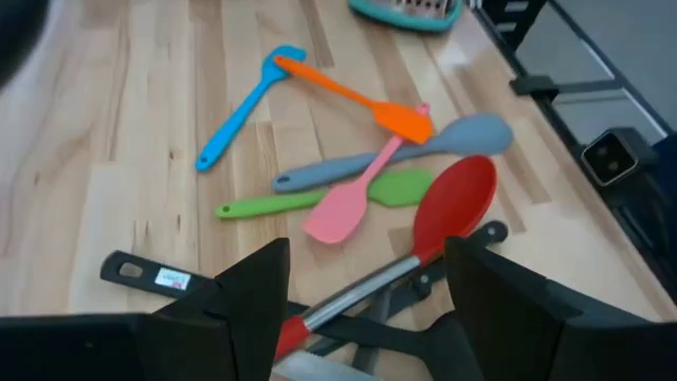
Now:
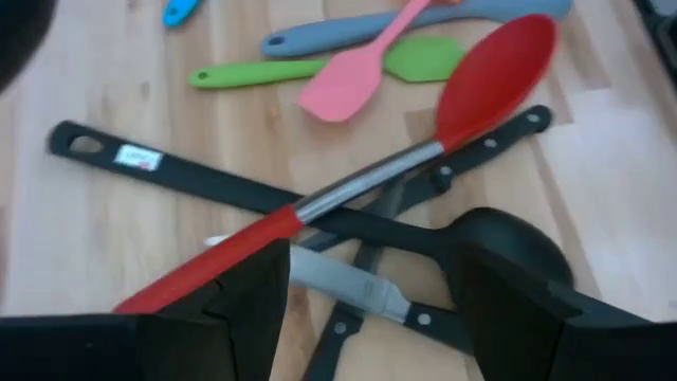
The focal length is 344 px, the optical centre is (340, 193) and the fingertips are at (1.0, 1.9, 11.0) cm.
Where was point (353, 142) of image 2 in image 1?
[347, 258]
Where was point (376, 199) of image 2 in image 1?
[368, 307]
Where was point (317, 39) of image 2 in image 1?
[316, 176]
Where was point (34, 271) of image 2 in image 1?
out of view
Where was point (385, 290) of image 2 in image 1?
out of view
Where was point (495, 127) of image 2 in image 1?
[461, 241]
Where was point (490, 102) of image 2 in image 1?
[453, 222]
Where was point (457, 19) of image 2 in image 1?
[425, 154]
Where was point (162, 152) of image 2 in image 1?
[190, 273]
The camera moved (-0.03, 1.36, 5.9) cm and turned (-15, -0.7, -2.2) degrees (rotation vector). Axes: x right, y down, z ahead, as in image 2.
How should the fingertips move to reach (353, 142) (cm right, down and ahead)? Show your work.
In image 1: (347, 258)
Lens distortion: small
Corrected for the turn = (347, 258) rotated by (15, 0.7, 2.2) degrees = (350, 167)
Disparity in y = 167 - 142 = 25 px
Pixels from centre = 167 - 193 = -26 px
Depth = (focal length × move down - pixels from centre × move ahead) / disparity = (344 × 1.36 - (-26) × 5.9) / 25 = (467.84 - (-153.4)) / 25 = 621.24 / 25 = 24.8 cm
Right of the camera = (x - centre x) × depth / focal length = (353 - 340) × 24.8 / 344 = 0.9 cm
Down from the camera = (y - centre y) × depth / focal length = (142 - 193) × 24.8 / 344 = -3.7 cm
Offset = (right, down, depth) - fingertips = (0.9, -3.7, 24.8) - (1.0, 1.9, 11.0) = (-0.1, -5.6, 13.8) cm
Would the fingertips close on that exact spot? no
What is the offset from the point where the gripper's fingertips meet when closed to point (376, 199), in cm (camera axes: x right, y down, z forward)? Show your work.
In image 1: (368, 307)
Lens distortion: small, but the point shifts too little to triangulate reliably
Depth by eye ≈ 23.1 cm
Right of the camera = (x - centre x) × depth / focal length = (376 - 340) × 23.1 / 344 = 2.4 cm
Down from the camera = (y - centre y) × depth / focal length = (199 - 193) × 23.1 / 344 = 0.4 cm
Offset = (right, down, depth) - fingertips = (2.4, 0.4, 23.1) - (1.0, 1.9, 11.0) = (1.4, -1.5, 12.1) cm
Would the fingertips close on that exact spot? no
